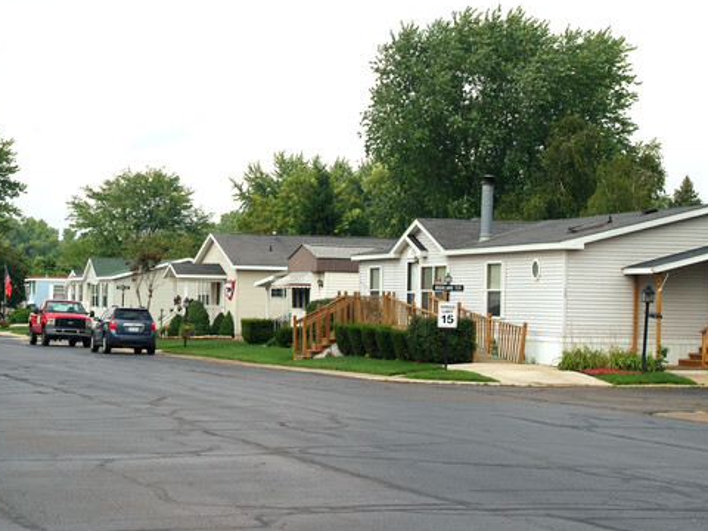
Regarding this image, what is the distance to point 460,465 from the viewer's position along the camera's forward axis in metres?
12.7

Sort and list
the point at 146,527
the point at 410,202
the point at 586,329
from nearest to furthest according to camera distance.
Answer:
1. the point at 146,527
2. the point at 586,329
3. the point at 410,202

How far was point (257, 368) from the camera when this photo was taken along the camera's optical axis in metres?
34.3

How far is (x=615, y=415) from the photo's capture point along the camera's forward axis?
20057 millimetres

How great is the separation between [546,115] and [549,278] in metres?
38.9

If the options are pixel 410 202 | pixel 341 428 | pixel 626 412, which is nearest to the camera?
pixel 341 428

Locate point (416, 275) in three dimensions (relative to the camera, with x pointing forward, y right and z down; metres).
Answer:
(40.07, 2.29, 0.35)

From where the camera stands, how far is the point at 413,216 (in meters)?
71.2

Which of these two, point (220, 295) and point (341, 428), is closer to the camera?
point (341, 428)

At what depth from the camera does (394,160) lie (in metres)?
69.6

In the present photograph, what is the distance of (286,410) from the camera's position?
1891 centimetres

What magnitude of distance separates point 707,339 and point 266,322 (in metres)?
20.8

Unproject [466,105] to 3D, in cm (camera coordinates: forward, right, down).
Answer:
(6748, 693, -983)

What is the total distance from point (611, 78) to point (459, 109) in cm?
1116

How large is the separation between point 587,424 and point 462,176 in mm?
52693

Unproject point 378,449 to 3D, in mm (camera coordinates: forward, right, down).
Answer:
(14011, 311, 2349)

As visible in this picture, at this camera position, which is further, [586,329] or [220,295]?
[220,295]

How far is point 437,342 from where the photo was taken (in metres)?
31.4

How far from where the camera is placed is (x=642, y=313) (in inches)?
1265

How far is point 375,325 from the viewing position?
35.3 metres

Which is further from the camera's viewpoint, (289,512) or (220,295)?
(220,295)

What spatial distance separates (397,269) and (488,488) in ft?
100

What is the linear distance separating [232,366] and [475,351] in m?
7.70
